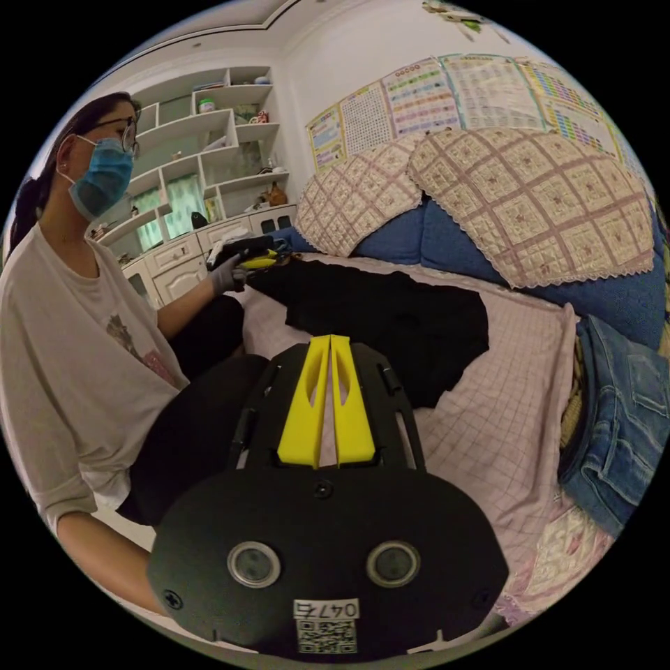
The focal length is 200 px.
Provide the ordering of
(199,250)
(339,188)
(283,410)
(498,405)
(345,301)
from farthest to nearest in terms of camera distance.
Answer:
(199,250), (339,188), (345,301), (498,405), (283,410)

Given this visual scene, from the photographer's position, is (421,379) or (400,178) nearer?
(421,379)

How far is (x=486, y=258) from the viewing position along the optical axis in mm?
509

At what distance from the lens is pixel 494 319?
40.3 centimetres

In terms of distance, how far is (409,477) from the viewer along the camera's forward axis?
0.154 ft

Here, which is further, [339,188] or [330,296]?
[339,188]

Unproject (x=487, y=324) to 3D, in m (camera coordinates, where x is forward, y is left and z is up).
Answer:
(0.388, -0.369, 0.035)

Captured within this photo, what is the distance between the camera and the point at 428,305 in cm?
48.6

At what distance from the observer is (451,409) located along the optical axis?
258 millimetres

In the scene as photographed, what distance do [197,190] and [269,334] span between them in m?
2.358

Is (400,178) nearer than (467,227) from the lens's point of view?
No

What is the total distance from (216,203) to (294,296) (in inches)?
71.95

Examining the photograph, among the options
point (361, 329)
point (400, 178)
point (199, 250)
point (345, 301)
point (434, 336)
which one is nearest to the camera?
point (434, 336)

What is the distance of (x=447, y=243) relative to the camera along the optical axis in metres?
0.623

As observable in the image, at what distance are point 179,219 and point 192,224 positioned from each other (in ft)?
1.564

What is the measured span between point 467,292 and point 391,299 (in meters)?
0.233

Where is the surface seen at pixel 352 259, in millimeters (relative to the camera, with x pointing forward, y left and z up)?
(1014, -101, 426)

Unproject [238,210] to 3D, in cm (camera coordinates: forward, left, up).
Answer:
(189.6, 114.8, 153.2)

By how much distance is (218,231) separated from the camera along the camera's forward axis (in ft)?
4.967

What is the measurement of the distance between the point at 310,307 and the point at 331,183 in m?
1.017

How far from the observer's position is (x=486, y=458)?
184 millimetres

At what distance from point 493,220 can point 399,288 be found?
416 millimetres

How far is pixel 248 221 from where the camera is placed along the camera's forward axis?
164.3cm
